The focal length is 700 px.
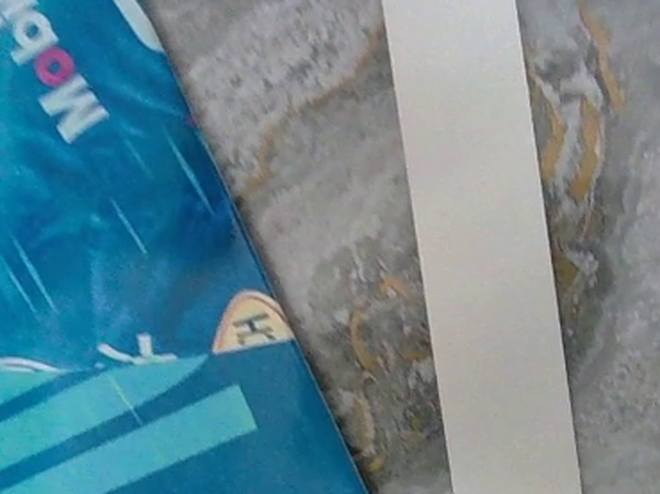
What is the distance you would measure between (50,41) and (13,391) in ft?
0.263

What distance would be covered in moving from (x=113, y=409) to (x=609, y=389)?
10.7 centimetres

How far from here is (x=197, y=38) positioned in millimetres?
152

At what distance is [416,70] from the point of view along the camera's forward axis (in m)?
0.138

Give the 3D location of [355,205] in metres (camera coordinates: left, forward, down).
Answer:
(-0.005, 0.142, -0.008)

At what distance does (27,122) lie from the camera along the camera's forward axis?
0.163 metres

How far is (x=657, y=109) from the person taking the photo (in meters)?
0.125

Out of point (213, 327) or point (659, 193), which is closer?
point (659, 193)

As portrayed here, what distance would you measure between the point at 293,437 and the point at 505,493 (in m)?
0.045

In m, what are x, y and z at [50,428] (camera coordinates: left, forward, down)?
(0.064, 0.163, 0.042)

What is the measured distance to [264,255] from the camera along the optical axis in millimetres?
149

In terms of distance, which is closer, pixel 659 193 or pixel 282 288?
pixel 659 193

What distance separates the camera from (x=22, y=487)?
0.166 meters

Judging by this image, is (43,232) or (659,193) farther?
(43,232)

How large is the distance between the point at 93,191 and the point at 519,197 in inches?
3.63

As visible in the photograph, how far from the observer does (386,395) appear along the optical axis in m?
0.141

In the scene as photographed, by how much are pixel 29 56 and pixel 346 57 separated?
73mm

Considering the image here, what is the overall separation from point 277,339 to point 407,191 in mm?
41

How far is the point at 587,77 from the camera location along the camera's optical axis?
0.129 metres

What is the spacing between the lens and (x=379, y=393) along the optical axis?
142 mm

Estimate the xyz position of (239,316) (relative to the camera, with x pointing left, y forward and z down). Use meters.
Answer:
(0.019, 0.148, 0.015)
